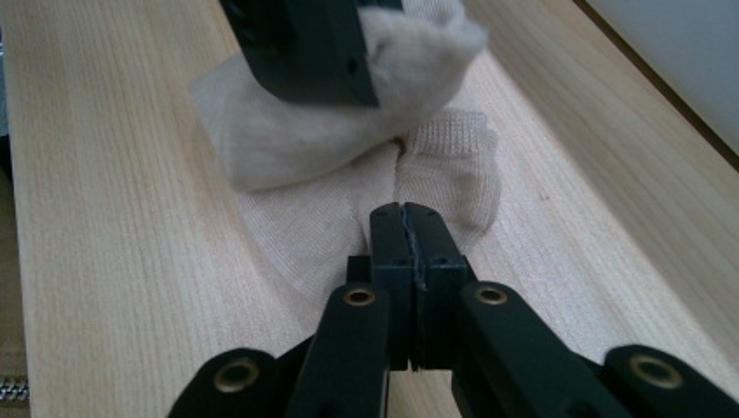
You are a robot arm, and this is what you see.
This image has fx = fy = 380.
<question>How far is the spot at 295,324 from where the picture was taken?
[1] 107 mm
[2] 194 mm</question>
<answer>[1]</answer>
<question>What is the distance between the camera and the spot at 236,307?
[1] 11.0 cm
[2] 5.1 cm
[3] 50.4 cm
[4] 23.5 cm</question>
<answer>[1]</answer>
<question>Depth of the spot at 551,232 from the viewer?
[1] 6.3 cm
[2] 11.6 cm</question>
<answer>[2]</answer>
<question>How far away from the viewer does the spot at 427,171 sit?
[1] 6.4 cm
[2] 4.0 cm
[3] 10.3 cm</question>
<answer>[3]</answer>
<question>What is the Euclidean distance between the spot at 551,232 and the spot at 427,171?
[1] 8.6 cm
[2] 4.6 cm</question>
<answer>[2]</answer>
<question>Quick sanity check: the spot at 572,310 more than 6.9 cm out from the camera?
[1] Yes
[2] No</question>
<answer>[1]</answer>
